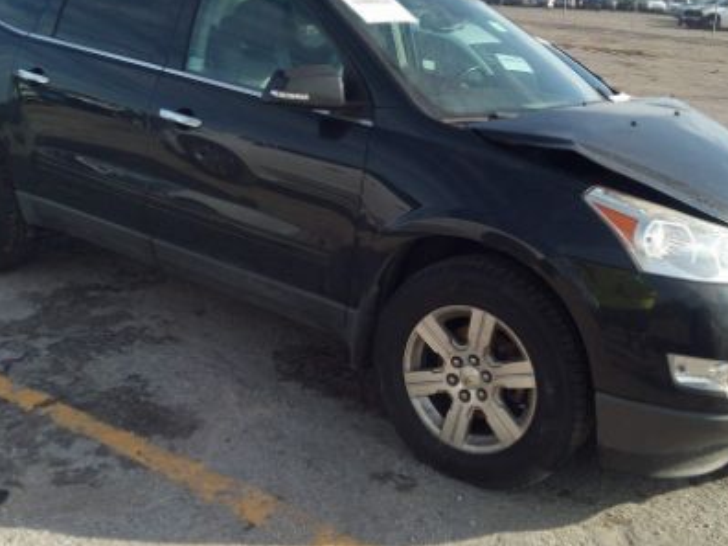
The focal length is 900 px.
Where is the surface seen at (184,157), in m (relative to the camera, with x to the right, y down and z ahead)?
(-0.76, -0.49, 3.83)

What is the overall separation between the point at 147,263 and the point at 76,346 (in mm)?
501

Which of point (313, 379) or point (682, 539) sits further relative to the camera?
point (313, 379)

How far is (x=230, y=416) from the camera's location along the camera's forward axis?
3685 millimetres

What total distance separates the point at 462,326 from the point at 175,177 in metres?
1.48

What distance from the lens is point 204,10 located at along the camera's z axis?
391 centimetres

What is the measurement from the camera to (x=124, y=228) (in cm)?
421

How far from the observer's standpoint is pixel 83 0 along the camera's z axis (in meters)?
4.43

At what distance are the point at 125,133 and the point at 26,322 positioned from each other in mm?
1106

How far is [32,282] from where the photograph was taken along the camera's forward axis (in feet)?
16.4

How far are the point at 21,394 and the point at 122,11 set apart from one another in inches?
70.3

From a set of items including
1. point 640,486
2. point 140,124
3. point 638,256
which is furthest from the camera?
point 140,124

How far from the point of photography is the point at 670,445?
2.81m

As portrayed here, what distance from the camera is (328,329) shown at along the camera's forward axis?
3.58 metres

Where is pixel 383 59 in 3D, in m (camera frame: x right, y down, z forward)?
(0.07, -0.83, 3.43)

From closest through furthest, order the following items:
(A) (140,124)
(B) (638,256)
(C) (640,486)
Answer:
1. (B) (638,256)
2. (C) (640,486)
3. (A) (140,124)

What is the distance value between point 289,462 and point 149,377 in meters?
0.92

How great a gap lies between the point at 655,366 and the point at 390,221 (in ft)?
3.44

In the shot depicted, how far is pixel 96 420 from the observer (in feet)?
11.8

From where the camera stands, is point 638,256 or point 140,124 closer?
point 638,256

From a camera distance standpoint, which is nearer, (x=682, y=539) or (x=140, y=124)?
(x=682, y=539)

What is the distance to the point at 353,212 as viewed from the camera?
3.33 meters

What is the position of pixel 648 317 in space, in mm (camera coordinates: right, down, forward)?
(871, 136, 2722)
